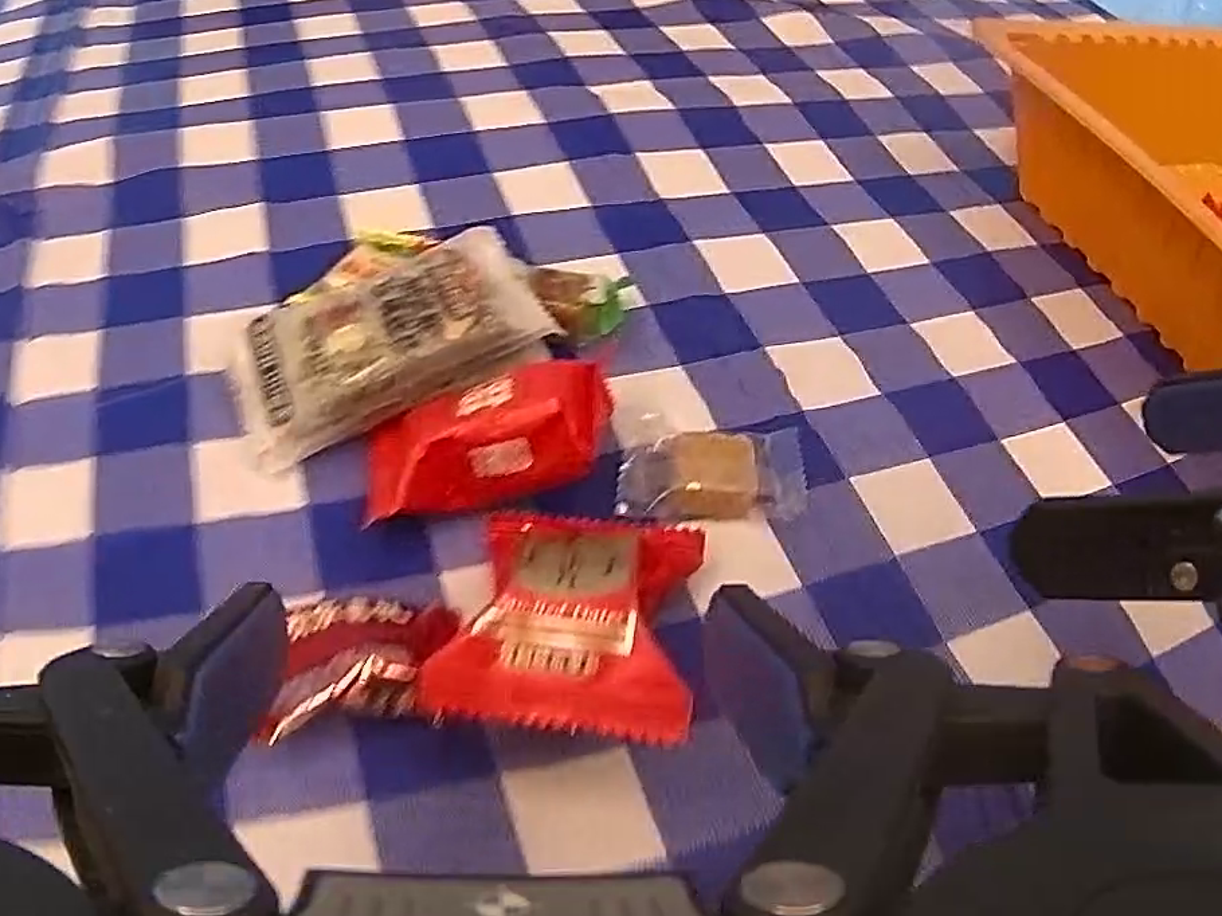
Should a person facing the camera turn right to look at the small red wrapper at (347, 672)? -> yes
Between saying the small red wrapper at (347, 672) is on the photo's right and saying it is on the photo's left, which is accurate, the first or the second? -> the second
